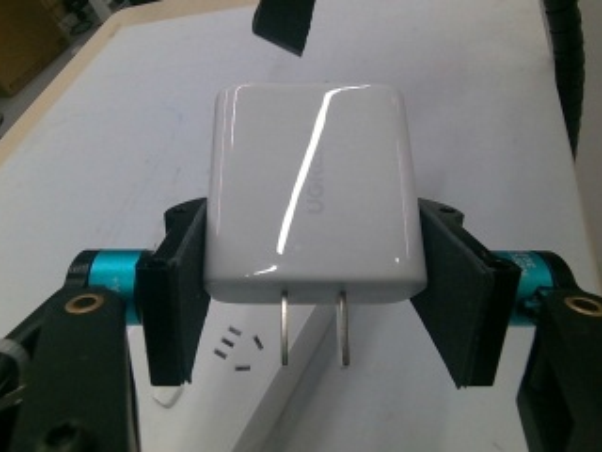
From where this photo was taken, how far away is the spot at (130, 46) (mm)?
510
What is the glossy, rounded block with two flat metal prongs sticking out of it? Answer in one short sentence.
It is a plug-in wall charger.
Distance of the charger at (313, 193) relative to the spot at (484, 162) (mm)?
212
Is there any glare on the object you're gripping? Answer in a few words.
Yes, a bright diagonal streak.
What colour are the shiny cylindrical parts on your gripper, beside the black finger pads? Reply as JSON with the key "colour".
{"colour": "teal"}
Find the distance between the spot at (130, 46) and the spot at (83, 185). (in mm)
252
